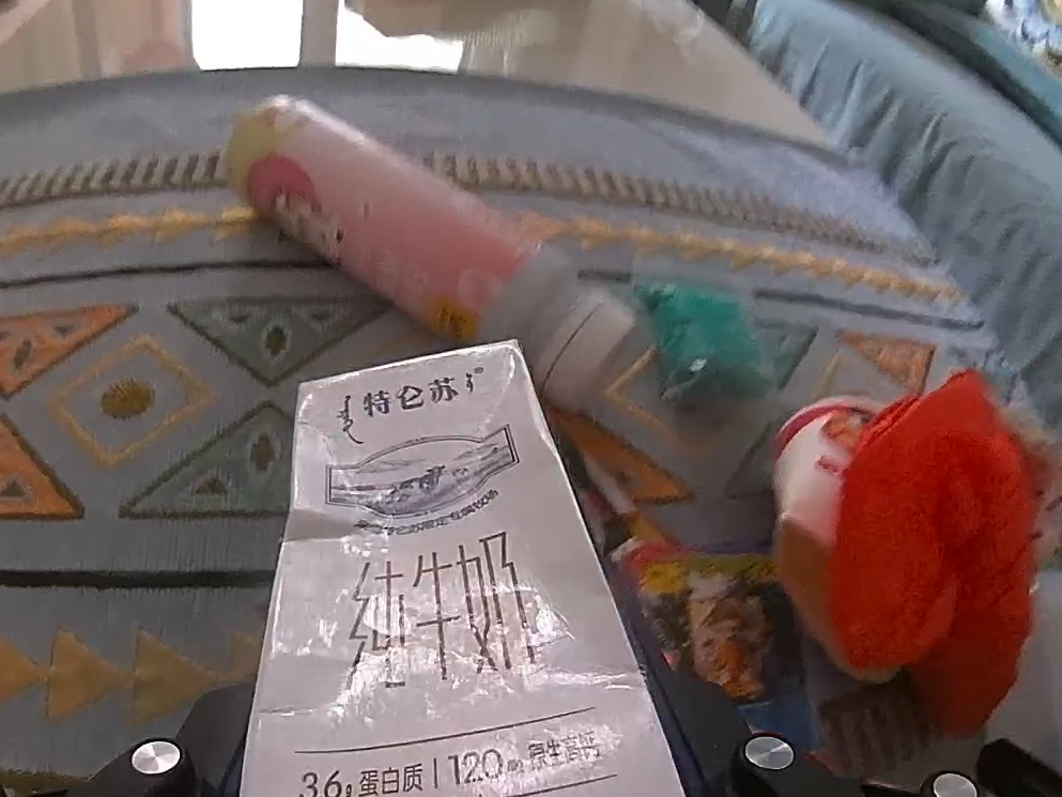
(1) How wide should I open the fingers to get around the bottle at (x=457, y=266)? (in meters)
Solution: Around 0.045 meters
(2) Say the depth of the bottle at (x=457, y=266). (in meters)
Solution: Around 0.205 meters
